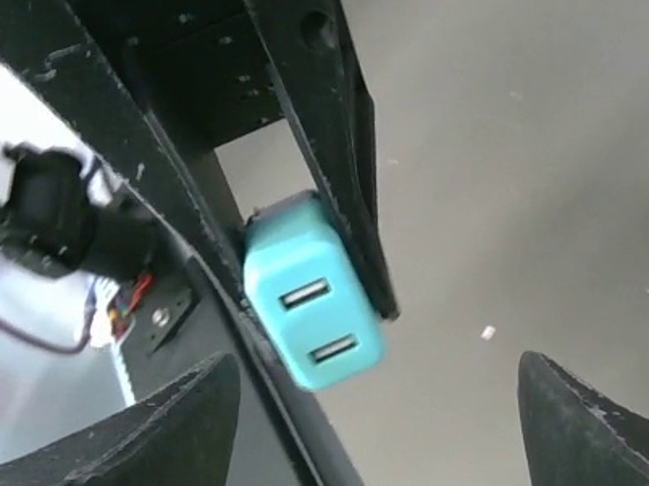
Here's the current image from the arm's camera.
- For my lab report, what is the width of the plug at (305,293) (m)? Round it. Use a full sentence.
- The plug at (305,293) has a width of 0.03m.
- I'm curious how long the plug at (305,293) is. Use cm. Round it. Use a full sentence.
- In real life, the plug at (305,293) is about 5cm long.
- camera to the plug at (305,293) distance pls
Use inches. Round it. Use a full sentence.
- Along the camera's viewing axis, the plug at (305,293) is 6in out.
